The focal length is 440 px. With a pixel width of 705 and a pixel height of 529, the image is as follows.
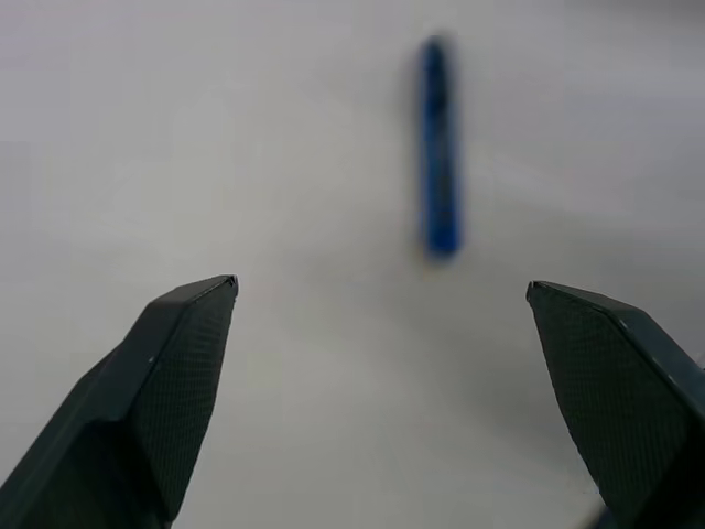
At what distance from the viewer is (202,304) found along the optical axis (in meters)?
0.08

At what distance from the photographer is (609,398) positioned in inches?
2.81

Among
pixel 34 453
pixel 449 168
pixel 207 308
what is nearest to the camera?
pixel 34 453

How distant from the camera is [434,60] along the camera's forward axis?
0.20 m

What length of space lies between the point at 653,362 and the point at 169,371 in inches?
2.84

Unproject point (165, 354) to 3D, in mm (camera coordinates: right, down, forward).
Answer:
(-28, 13, 65)

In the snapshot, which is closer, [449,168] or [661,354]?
[661,354]

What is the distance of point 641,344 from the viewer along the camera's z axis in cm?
6.6

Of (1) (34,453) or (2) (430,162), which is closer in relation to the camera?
(1) (34,453)

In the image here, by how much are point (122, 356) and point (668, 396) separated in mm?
78

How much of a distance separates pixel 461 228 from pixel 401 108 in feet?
0.21

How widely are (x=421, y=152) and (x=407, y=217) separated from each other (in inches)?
1.28

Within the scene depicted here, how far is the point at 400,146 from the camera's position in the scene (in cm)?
18.1

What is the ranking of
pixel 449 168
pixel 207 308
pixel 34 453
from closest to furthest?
pixel 34 453 < pixel 207 308 < pixel 449 168

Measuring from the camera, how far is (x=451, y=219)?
0.542 ft

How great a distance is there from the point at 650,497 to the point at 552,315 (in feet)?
0.13

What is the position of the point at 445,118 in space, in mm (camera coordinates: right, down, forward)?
(40, -65, 188)

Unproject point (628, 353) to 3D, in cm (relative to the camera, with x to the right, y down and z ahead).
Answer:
(4.3, 1.3, 6.7)

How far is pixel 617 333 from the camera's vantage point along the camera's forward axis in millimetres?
70

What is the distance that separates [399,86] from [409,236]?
0.08 m

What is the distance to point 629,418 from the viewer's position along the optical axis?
2.62 inches

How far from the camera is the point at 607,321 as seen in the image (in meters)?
0.07
